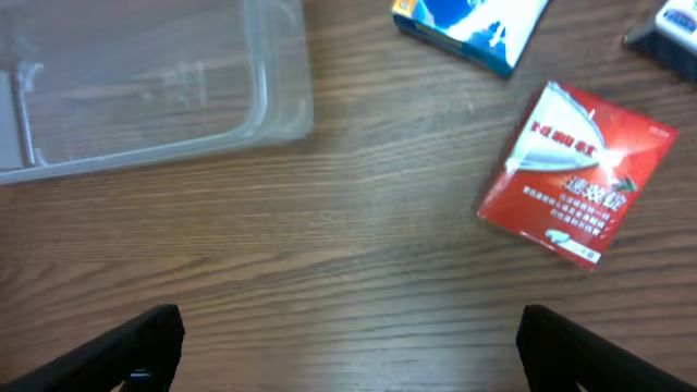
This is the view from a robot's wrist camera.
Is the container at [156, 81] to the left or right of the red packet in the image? Left
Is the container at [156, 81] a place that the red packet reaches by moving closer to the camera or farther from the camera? Farther
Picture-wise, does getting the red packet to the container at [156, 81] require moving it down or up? Up
